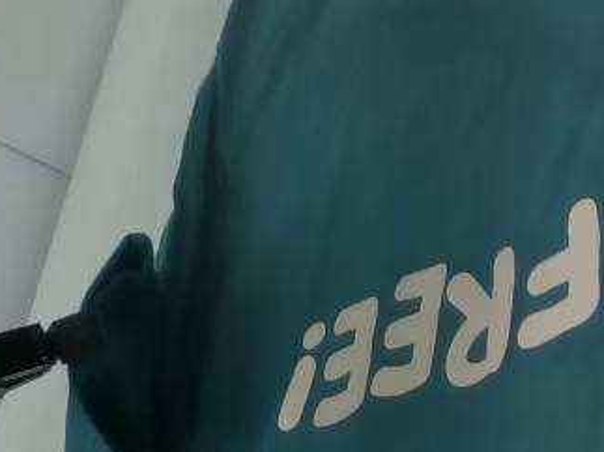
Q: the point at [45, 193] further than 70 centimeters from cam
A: Yep.
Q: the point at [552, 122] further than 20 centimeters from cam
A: Yep.
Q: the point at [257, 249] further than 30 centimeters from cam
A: Yep.
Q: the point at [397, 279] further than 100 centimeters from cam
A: Nope.
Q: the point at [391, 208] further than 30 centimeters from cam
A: Yep.
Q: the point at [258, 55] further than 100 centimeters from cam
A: Nope.
